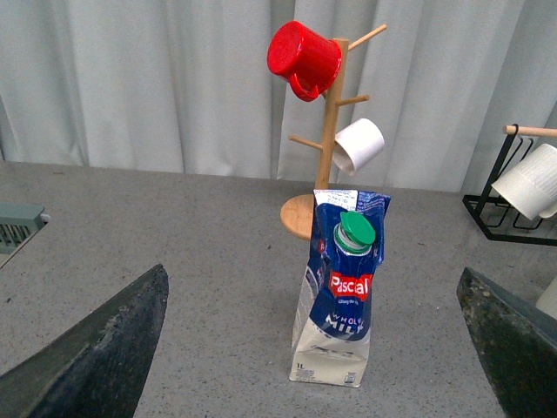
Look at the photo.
[INFO] depth of the point at column 294, row 392: 35.5 cm
[INFO] further back: the point at column 74, row 145 or the point at column 411, row 61: The point at column 74, row 145
[INFO] the point at column 400, row 251 depth estimate: 55.8 cm
[INFO] the point at column 355, row 114 rearward offset from the point at column 151, row 357: 54.4 cm
[INFO] lens-to-point at column 234, row 102 distance: 64.6 cm
